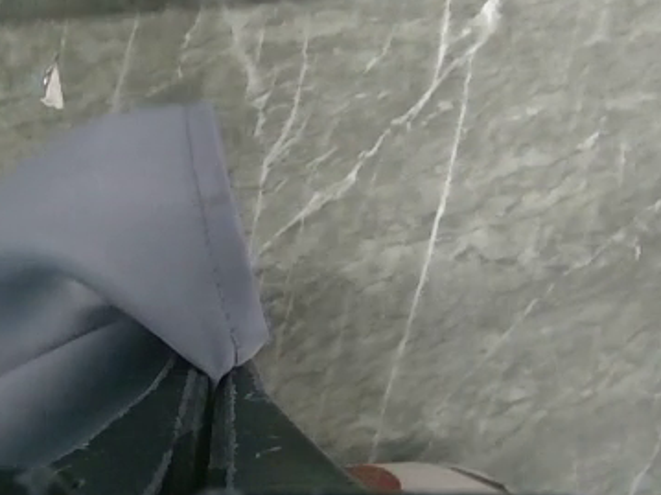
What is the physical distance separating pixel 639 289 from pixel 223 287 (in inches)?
16.34

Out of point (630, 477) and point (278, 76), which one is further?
point (630, 477)

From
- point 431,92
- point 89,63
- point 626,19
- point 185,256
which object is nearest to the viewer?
point 185,256

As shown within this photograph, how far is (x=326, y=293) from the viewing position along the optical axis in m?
0.384

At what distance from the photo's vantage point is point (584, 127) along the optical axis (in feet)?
1.459

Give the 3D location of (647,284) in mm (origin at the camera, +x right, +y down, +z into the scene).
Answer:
(204, 24, 491)

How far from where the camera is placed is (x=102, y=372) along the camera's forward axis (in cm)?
15.2

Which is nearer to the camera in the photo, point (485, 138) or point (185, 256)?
point (185, 256)

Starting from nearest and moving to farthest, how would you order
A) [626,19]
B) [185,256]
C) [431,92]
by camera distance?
[185,256]
[431,92]
[626,19]

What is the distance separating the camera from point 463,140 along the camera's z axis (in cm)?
40.7

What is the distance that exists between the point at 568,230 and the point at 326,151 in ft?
0.559

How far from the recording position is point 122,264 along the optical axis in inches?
5.28

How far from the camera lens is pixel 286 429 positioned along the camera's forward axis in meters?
0.094

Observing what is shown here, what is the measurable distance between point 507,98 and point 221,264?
0.314 metres

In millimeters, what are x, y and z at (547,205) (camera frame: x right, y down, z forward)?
(127, -25, 442)

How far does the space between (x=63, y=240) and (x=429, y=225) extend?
11.46 inches

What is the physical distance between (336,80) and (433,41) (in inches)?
2.39

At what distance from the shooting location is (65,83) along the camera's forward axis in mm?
307

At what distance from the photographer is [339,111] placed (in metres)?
0.370

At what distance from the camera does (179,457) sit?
84 mm

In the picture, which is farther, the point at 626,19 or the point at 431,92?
the point at 626,19

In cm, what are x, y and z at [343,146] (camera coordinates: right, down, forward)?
(0.6, -5.2, 37.4)
